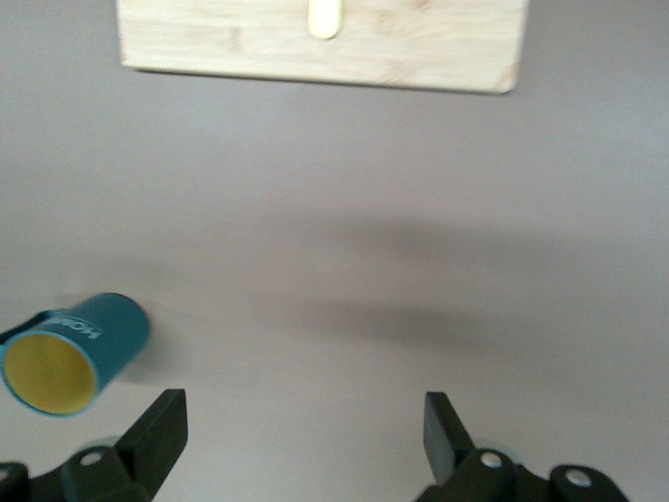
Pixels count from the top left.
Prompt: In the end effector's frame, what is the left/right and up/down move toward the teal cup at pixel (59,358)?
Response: Left by 227 mm; down by 52 mm

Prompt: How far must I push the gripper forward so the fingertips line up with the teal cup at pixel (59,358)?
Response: 178 mm

